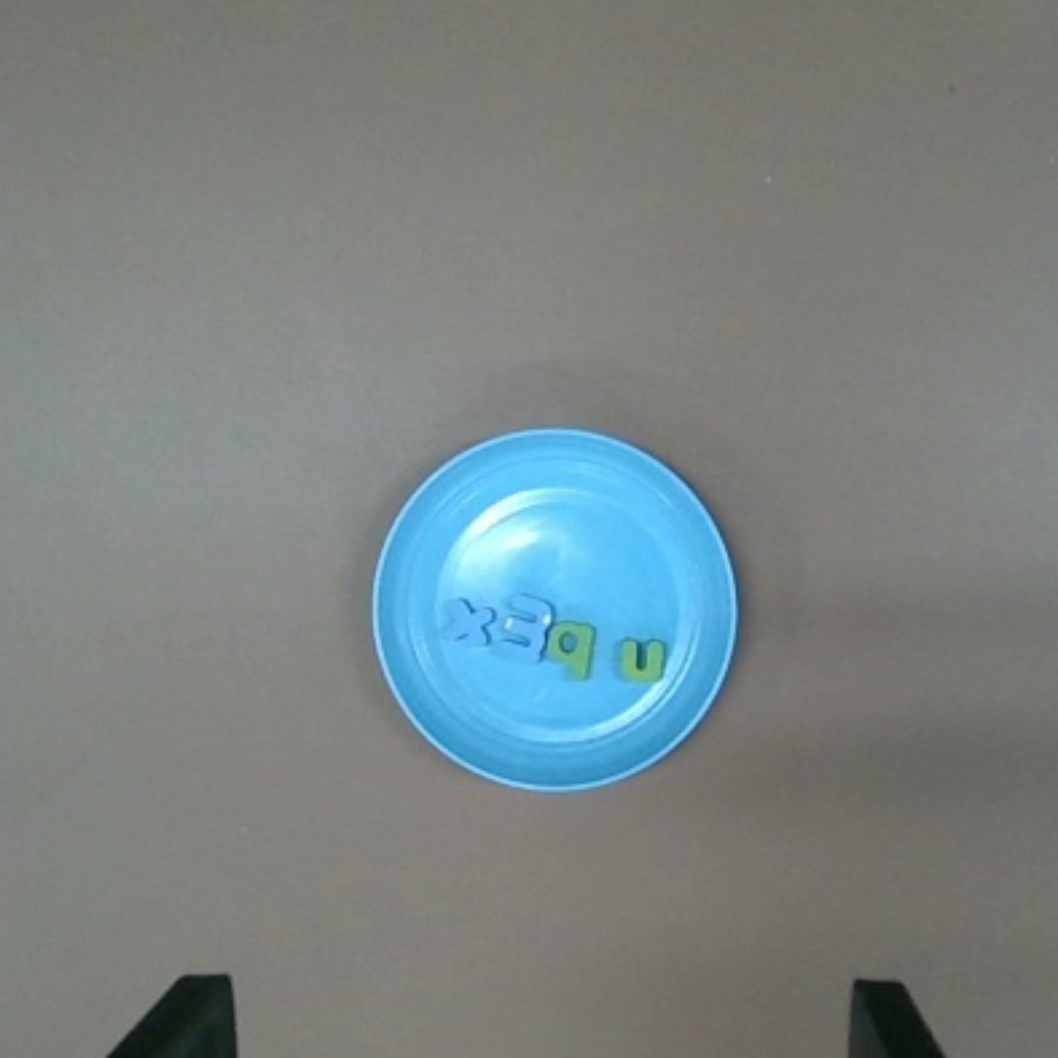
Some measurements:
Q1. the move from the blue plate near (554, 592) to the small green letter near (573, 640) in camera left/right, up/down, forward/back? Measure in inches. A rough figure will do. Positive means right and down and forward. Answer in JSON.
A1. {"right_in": 0, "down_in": 1, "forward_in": 0}

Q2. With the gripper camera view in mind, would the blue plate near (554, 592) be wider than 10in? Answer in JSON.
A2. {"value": false}

